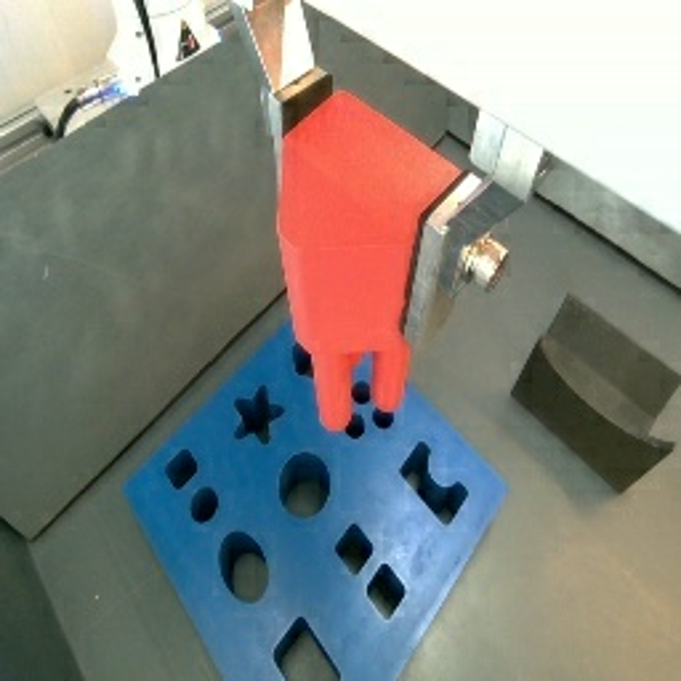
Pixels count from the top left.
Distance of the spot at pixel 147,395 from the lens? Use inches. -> 16.2 inches
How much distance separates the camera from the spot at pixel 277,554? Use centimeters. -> 31.8 centimeters
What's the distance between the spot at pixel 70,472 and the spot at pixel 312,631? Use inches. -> 9.7 inches
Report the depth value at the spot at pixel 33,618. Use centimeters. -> 31.9 centimeters
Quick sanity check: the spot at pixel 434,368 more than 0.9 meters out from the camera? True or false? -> false
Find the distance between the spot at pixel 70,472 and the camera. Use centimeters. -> 37.3 centimeters
